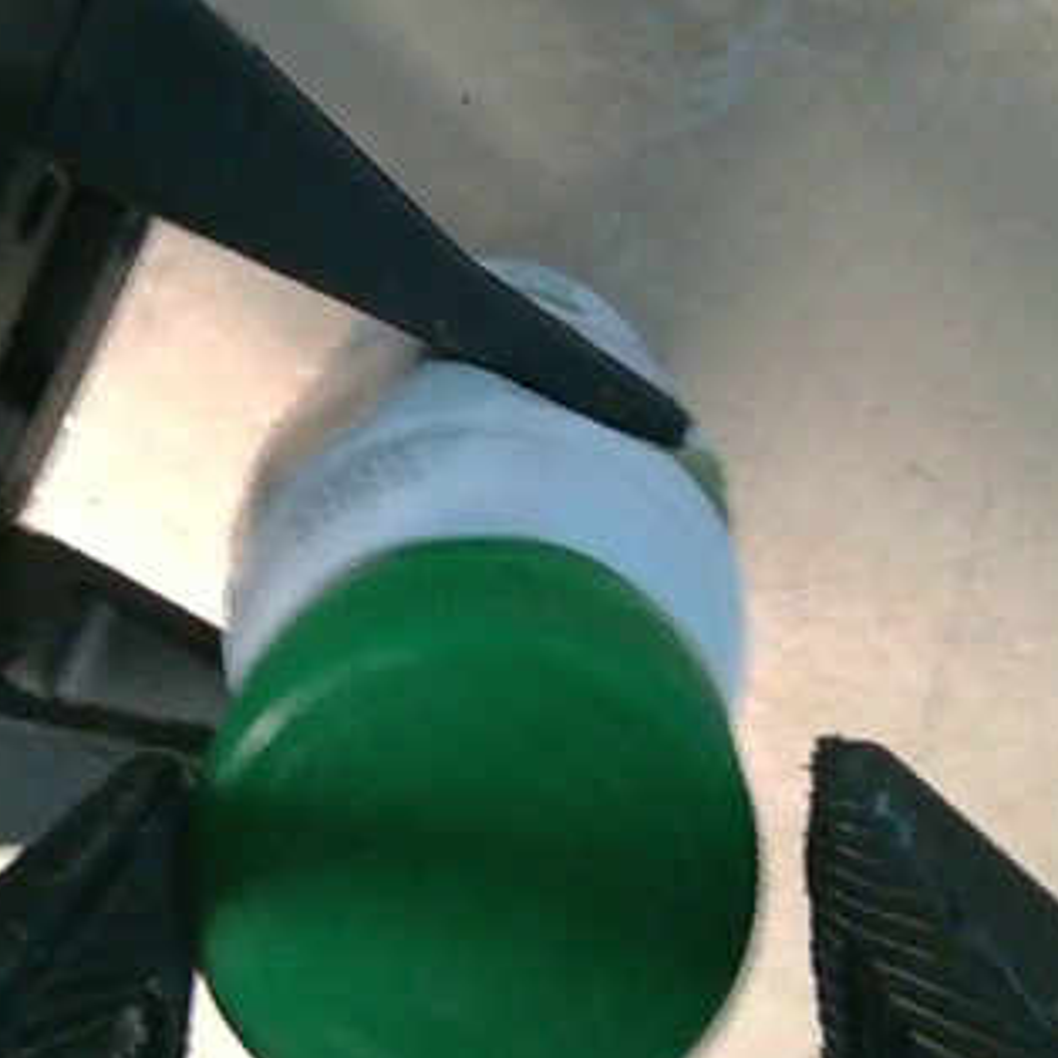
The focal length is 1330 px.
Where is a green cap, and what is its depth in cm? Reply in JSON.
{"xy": [480, 881], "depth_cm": 8.5}
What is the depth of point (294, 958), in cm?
8.6
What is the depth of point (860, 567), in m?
0.28
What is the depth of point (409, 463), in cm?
12.1
